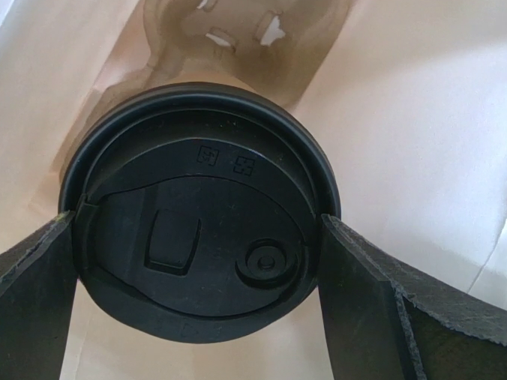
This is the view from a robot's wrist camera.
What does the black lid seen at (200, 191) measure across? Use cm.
7.7

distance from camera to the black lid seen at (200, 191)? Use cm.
13.4

